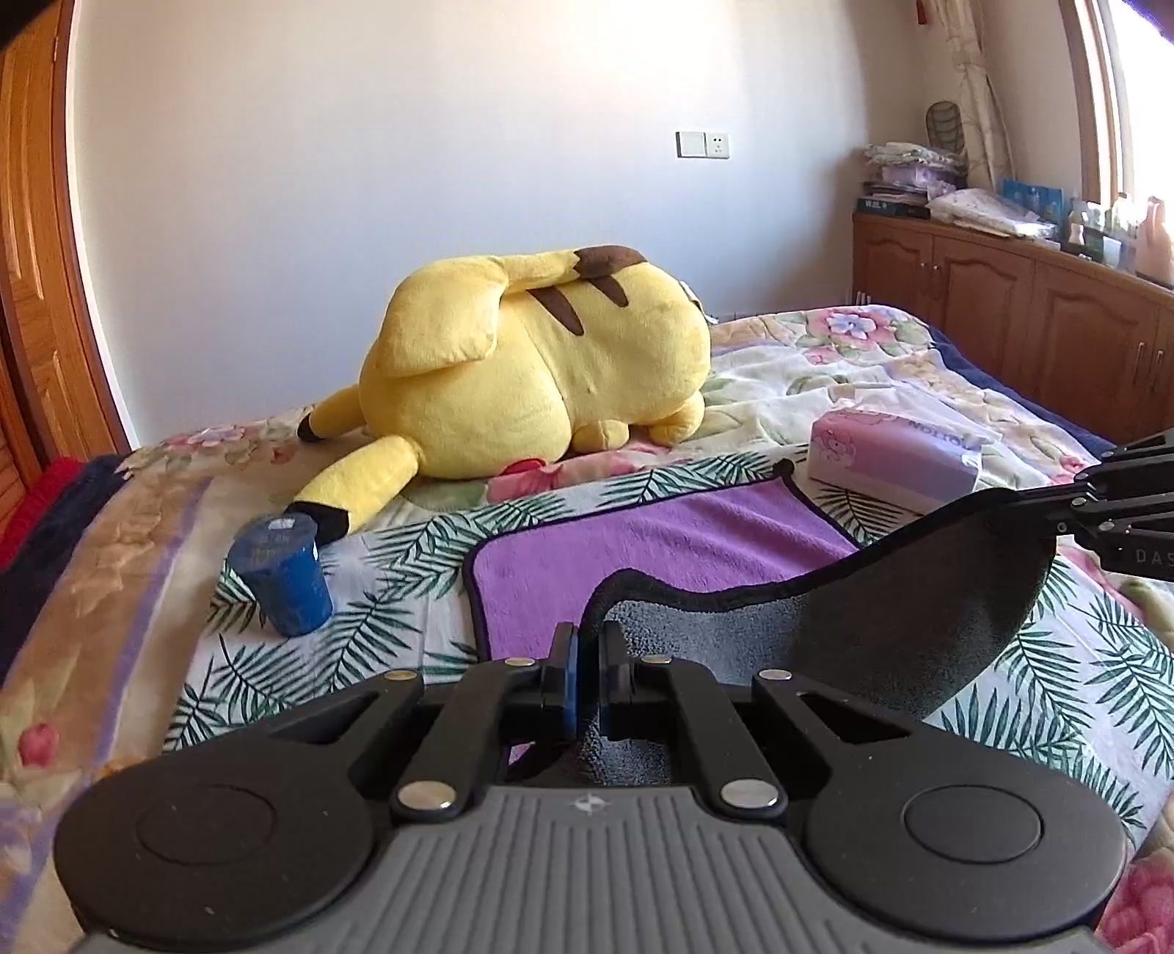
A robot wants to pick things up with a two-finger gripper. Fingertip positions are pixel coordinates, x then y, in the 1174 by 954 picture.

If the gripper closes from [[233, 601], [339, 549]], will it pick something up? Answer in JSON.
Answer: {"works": true}

